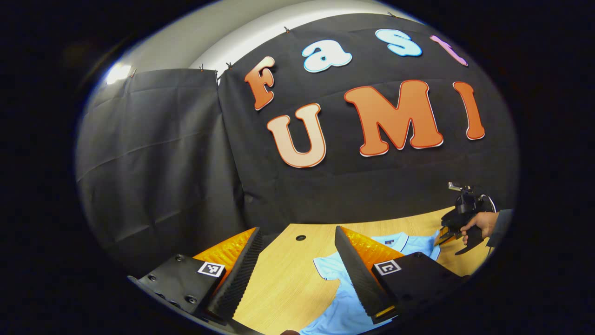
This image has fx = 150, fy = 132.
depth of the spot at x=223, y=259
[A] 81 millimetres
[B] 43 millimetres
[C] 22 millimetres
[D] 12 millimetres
A
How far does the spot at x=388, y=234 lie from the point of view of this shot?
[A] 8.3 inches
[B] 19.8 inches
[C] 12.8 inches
B
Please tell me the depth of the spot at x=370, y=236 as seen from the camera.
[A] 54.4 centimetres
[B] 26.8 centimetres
A
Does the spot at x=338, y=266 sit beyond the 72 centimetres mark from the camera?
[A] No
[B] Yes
A
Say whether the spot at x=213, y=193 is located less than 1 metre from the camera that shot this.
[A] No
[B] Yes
B
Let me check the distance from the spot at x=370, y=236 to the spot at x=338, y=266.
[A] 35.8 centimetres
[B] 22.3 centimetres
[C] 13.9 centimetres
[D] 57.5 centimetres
B
